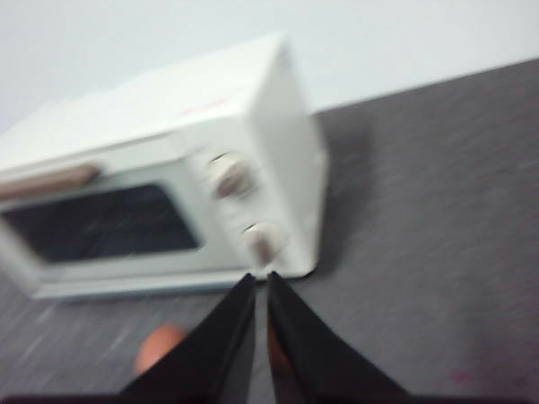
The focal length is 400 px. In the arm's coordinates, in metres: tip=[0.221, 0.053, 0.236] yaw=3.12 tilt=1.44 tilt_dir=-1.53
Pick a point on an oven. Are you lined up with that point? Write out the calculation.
Oven: at (161, 180)
Spot straight below the gripper: below the image
Gap right in the image ≈ -0.112 m
Gap up in the image ≈ 0.220 m
Image right, in the arm's axes = (cos(yaw), sin(yaw)) = (cos(3.12), sin(3.12)) = (-1.000, 0.022)
Image up, in the arm's axes = (-sin(yaw), cos(yaw)) = (-0.022, -1.000)
Move = gap right * image right + gap up * image up = -0.112 * (-1.000, 0.022) + 0.220 * (-0.022, -1.000) = (0.107, -0.222) m
Goal = tip + move = (0.221, 0.053) + (0.107, -0.222) = (0.328, -0.169) m
Distance to move = sqrt(0.107^2 + (-0.222)^2) = 0.246 m
Lined up (within 0.02 m)? 0.246 >= 0.02, so no
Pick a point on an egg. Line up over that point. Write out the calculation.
Egg: at (158, 347)
Spot straight below the gripper: below the image
Gap right in the image ≈ -0.161 m
Gap up in the image ≈ 0.150 m
Image right, in the arm's axes = (cos(yaw), sin(yaw)) = (cos(3.12), sin(3.12)) = (-1.000, 0.022)
Image up, in the arm's axes = (-sin(yaw), cos(yaw)) = (-0.022, -1.000)
Move = gap right * image right + gap up * image up = -0.161 * (-1.000, 0.022) + 0.150 * (-0.022, -1.000) = (0.158, -0.154) m
Goal = tip + move = (0.221, 0.053) + (0.158, -0.154) = (0.379, -0.101) m
Distance to move = sqrt(0.158^2 + (-0.154)^2) = 0.221 m
Lined up before the move (within 0.02 m)? 0.221 >= 0.02, so no
